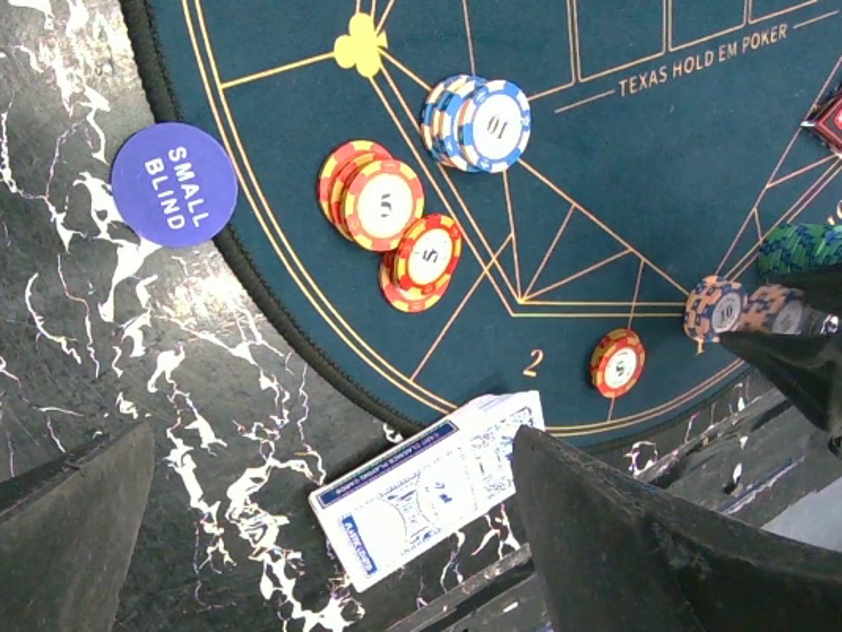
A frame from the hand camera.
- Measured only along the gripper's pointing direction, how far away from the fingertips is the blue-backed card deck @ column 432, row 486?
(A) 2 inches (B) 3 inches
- (B)
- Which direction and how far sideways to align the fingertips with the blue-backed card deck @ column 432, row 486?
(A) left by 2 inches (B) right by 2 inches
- (B)
